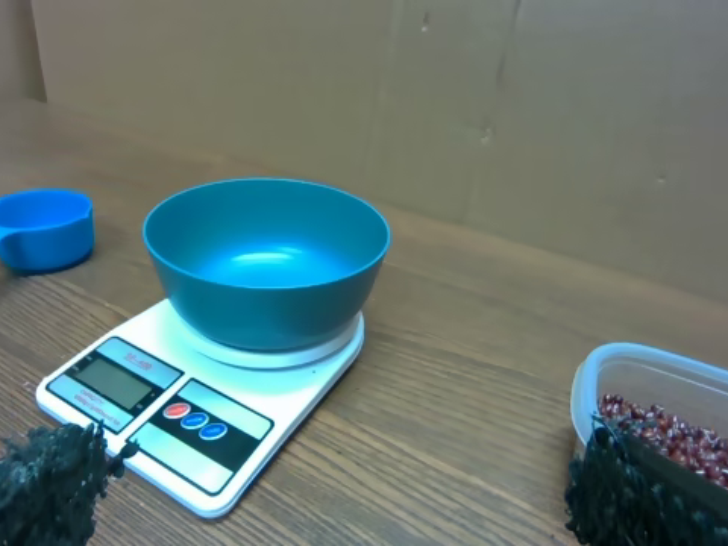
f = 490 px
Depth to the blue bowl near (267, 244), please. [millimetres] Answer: Approx. 420 mm
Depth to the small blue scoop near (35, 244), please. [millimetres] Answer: Approx. 421 mm
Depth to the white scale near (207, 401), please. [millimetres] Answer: Approx. 305 mm
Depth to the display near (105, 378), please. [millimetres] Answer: Approx. 315 mm
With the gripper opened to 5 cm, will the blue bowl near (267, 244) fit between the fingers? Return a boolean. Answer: False
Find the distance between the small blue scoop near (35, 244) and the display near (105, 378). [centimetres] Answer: Approx. 17.9 cm
